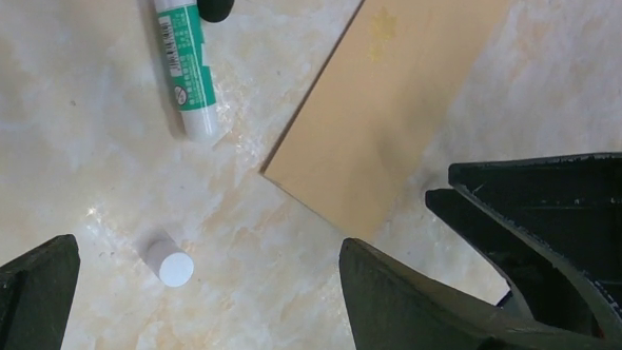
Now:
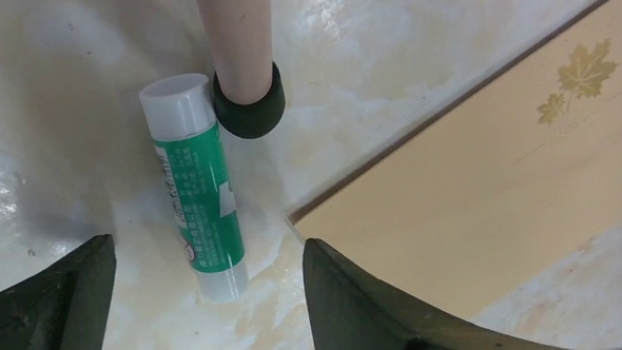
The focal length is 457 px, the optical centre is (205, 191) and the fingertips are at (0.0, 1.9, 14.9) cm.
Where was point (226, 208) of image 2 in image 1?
[205, 61]
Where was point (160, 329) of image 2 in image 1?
[156, 181]
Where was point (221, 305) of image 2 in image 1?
[199, 162]
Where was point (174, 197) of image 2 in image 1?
[173, 53]
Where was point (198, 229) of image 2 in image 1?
[189, 73]
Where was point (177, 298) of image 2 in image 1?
[169, 154]
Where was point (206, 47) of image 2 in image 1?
out of view
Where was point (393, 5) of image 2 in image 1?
out of view
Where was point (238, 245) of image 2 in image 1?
[213, 92]
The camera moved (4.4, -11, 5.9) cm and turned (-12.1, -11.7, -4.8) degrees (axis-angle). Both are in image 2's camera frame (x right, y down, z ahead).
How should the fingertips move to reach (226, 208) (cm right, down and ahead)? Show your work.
Same point in image 1: (205, 61)
Lens distortion: small
Corrected for the turn = (205, 61) rotated by (12.1, 11.7, 4.8) degrees = (321, -52)
Parallax in y = -52 - 208 = -260 px
Pixels from centre = -52 - 191 = -243 px
Depth = (focal length · move down - pixels from centre · move ahead) / parallax = (457 · (-11) - (-243) · 5.9) / (-260) = (-5027 - (-1433.7)) / (-260) = -3593.3 / (-260) = 13.8 cm
Right of the camera = (x - centre x) · depth / focal length = (226 - 205) · 13.8 / 457 = 0.6 cm
Down from the camera = (y - centre y) · depth / focal length = (208 - 191) · 13.8 / 457 = 0.5 cm
Offset = (right, down, depth) - fingertips = (0.6, 0.5, 13.8) - (0.0, 1.9, 14.9) = (0.6, -1.4, -1.1) cm
Would closing now pinch that exact spot? maybe
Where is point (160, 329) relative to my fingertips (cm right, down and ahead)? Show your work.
Same point in image 1: (156, 181)
Lens distortion: small
Corrected for the turn = (156, 181) rotated by (12.1, 11.7, 4.8) degrees = (255, 82)
Parallax in y = 82 - 329 = -247 px
Pixels from centre = 82 - 191 = -109 px
Depth = (focal length · move down - pixels from centre · move ahead) / parallax = (457 · (-11) - (-109) · 5.9) / (-247) = (-5027 - (-643.1)) / (-247) = -4383.9 / (-247) = 17.7 cm
Right of the camera = (x - centre x) · depth / focal length = (160 - 205) · 17.7 / 457 = -1.7 cm
Down from the camera = (y - centre y) · depth / focal length = (329 - 191) · 17.7 / 457 = 5.3 cm
Offset = (right, down, depth) - fingertips = (-1.7, 5.3, 17.7) - (0.0, 1.9, 14.9) = (-1.7, 3.4, 2.8) cm
Would closing now pinch that exact spot? no
